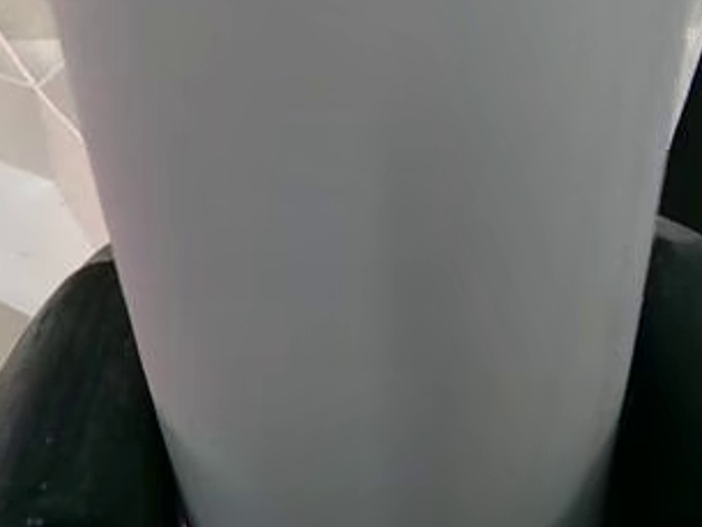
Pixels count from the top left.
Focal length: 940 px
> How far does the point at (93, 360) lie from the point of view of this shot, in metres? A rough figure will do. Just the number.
0.06
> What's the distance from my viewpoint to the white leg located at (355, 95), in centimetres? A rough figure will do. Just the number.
5
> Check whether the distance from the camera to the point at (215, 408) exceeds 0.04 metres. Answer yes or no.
yes
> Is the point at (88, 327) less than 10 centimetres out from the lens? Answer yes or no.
yes
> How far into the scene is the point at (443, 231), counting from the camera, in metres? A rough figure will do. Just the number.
0.05
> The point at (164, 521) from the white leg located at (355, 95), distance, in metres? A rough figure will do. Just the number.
0.03
